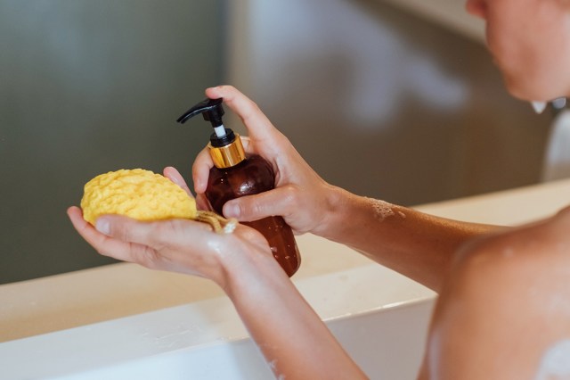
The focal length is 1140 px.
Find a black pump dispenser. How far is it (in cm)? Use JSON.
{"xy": [243, 181], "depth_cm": 101.2}
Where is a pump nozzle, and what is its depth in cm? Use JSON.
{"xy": [220, 136], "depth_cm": 100.0}
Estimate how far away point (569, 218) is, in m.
0.798
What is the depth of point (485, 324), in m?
0.792
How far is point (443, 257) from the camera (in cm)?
110.6
